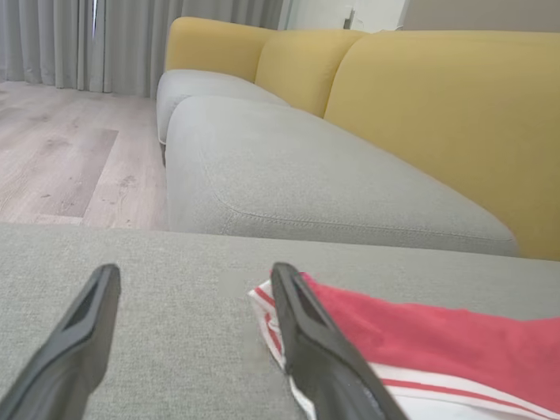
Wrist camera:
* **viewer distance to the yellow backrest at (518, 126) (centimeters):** 85.7
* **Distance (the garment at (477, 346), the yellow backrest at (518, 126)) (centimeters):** 73.2
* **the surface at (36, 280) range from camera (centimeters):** 24.2
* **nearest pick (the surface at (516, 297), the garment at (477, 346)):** garment at (477, 346)
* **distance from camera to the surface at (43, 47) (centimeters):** 300.2
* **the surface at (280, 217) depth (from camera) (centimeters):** 58.3
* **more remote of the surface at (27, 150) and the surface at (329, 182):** surface at (27, 150)
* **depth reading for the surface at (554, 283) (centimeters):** 46.3
